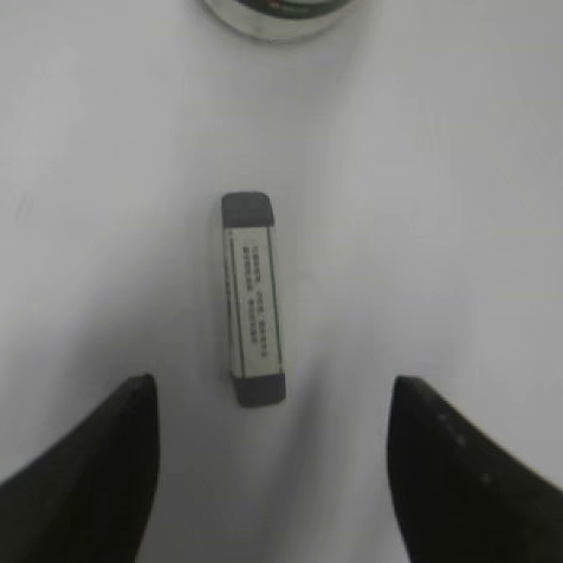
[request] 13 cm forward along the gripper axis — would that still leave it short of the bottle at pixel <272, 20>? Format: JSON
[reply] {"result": false}
